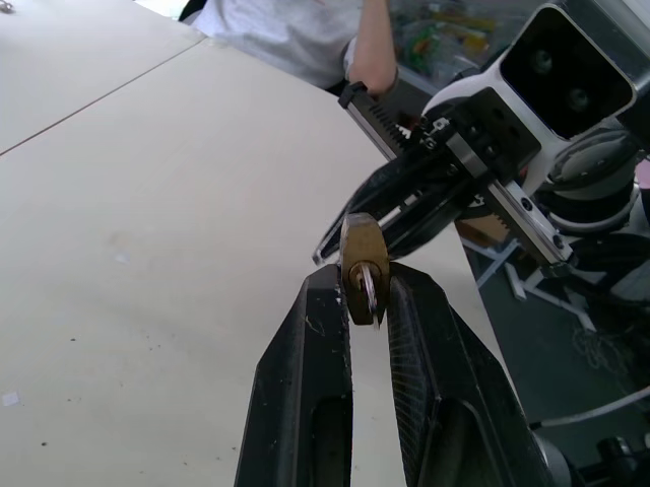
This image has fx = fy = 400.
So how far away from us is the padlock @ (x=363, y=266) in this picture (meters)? 0.093 m
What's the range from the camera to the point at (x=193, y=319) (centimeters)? 22.3 cm
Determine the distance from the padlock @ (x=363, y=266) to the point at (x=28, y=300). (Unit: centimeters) 18.4 cm
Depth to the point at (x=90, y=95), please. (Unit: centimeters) 34.4 cm
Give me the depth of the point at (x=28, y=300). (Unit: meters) 0.192 m
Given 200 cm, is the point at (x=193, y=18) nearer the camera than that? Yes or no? Yes
